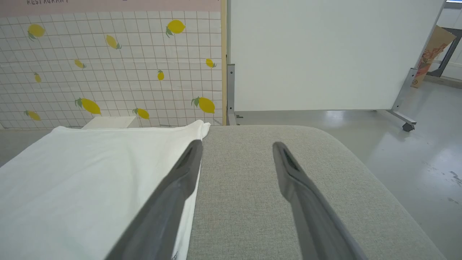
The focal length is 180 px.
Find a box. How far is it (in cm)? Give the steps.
Position in the image: (109, 122)
Edges: (88, 122), (137, 121)
Span in pixels = sqrt((137 - 88)^2 + (122 - 121)^2) = 49 px
Physical span ≈ 24.3 cm
Depth = focal length * physical span / span in pixels = 180 * 24.3 / 49 = 89.3 cm
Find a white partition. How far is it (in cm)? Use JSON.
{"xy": [325, 53], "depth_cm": 96.7}
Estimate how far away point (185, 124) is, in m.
0.965
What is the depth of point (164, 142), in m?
0.370
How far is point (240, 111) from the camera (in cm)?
113.6
